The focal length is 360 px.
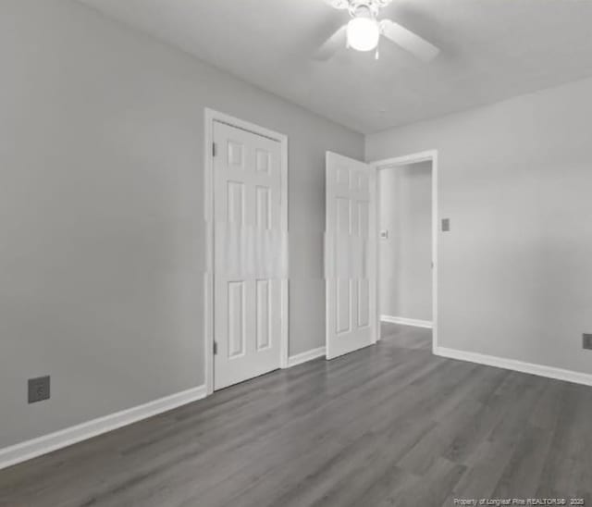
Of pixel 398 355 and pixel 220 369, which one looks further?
pixel 398 355

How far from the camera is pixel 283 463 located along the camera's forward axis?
1.87 metres

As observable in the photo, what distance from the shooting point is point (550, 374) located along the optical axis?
10.4ft

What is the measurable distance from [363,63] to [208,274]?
6.50 feet

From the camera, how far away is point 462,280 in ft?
12.1

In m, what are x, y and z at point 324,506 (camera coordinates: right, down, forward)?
(0.12, 1.07, 1.54)

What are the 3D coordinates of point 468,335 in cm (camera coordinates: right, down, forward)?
(173, 82, 365)

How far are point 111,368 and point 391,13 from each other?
2731 millimetres

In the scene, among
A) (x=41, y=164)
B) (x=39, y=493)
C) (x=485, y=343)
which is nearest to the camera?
(x=39, y=493)

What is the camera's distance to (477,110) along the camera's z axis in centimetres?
359

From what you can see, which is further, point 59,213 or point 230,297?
point 230,297

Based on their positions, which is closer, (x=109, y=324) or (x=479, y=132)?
(x=109, y=324)

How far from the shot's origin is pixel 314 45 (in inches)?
99.3

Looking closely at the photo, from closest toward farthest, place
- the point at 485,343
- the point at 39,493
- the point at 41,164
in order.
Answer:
the point at 39,493 < the point at 41,164 < the point at 485,343

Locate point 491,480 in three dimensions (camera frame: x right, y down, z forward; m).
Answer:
(0.93, 1.08, 1.73)

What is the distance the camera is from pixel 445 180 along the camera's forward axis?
380 cm

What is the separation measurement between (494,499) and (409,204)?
440 centimetres

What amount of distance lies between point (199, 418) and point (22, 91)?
7.02 feet

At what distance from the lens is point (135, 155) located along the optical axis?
236 centimetres

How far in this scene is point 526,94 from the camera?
3293 mm

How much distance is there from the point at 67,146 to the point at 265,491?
208 centimetres

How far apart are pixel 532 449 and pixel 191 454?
6.10 feet

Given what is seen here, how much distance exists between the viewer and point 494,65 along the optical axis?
2781mm
